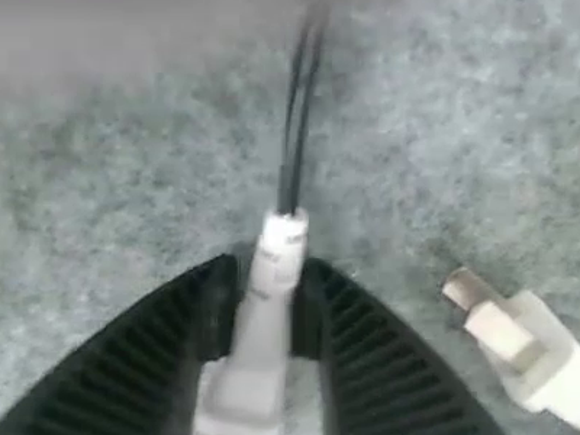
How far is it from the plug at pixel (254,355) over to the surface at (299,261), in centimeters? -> 1.9 cm.
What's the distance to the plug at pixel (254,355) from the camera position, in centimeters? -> 12.3 cm.
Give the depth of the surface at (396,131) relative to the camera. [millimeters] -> 114 mm.
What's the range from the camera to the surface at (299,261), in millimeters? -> 120 mm.
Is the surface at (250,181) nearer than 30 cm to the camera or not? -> Yep.
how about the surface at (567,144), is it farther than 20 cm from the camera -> Nope.
